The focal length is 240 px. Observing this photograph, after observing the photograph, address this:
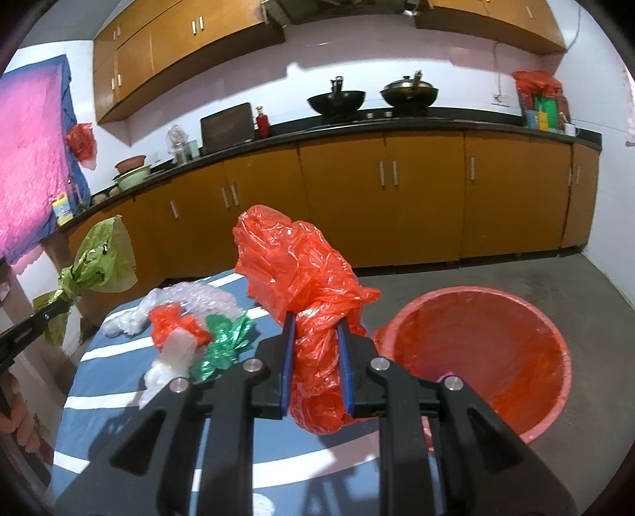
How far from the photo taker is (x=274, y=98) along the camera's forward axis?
134.6 centimetres

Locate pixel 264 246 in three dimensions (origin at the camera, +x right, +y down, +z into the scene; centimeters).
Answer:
(-3.0, -0.7, 13.9)

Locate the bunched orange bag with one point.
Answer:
[294, 270]

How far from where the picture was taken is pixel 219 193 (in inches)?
45.04

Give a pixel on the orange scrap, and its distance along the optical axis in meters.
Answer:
(175,322), 0.316 meters

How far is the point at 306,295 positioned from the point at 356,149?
98.1 centimetres

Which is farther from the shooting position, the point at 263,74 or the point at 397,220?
the point at 263,74

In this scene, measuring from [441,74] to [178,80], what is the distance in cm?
184.6

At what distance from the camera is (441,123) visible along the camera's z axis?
819mm

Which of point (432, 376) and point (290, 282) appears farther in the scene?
point (432, 376)

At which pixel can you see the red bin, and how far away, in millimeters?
(476, 341), 356 millimeters

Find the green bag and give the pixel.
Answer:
(103, 258)

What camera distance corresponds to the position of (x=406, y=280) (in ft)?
3.902

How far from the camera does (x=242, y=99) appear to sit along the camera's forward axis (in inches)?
53.75

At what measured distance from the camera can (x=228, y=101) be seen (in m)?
1.384

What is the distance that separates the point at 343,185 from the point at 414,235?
1.361ft

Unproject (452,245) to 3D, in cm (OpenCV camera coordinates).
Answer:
(69.1, -6.7, 109.9)

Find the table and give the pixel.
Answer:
[99, 397]

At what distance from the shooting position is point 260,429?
0.209m

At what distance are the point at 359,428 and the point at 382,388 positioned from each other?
18.0 centimetres

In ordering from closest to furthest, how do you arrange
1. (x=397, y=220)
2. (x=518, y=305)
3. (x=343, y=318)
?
(x=343, y=318)
(x=518, y=305)
(x=397, y=220)

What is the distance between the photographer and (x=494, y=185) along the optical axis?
898 mm
